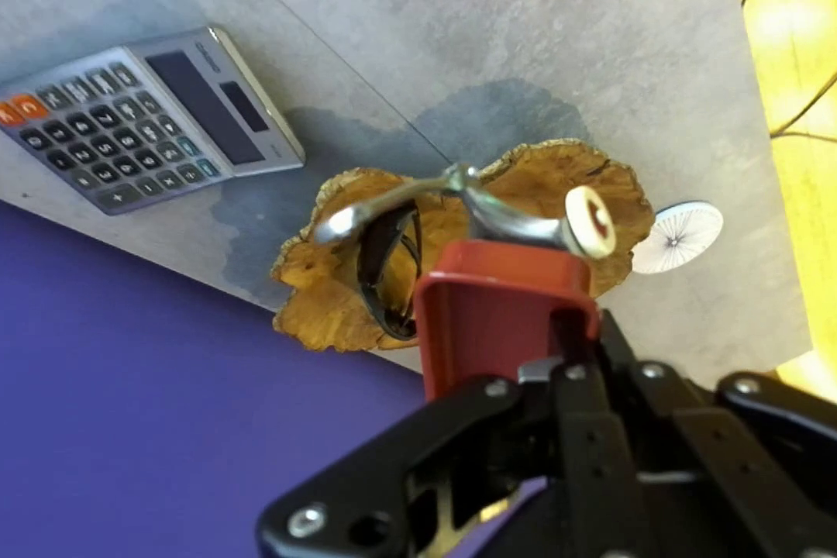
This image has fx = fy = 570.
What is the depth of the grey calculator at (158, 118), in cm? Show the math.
Real span ≈ 13.8 cm
Opposite edges: (30, 153), (264, 91)
Apparent span = √((264 − 30)² + (153 − 91)²) = 242 px
Depth = focal length × real span ÷ apparent span = 570 × 13.8 ÷ 242 = 32.5 cm
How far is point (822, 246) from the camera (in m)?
2.345
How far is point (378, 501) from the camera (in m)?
0.089
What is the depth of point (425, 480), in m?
0.098
